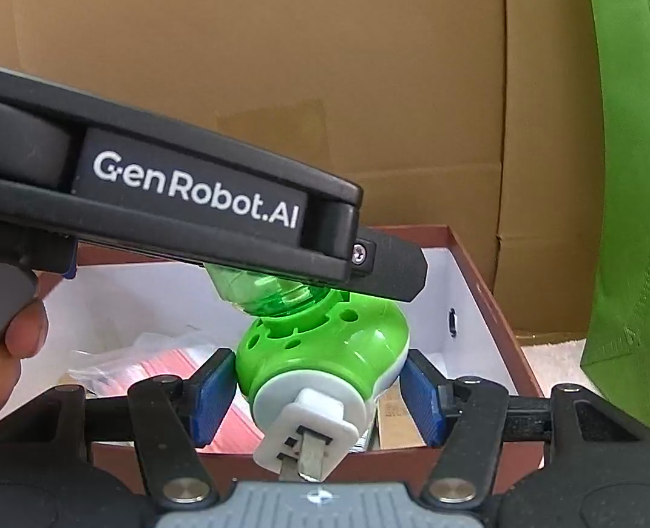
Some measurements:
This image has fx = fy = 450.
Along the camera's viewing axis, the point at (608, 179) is 23.4 cm out.
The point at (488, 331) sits 20.6 cm from the camera.
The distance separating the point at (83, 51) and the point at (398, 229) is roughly 23.7 cm.
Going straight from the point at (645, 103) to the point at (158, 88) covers 28.9 cm.
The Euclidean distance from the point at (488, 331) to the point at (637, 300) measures 11.1 cm.
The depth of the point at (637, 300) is 22.4 cm.
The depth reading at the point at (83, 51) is 23.7 cm.
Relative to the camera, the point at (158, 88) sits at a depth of 25.6 cm.
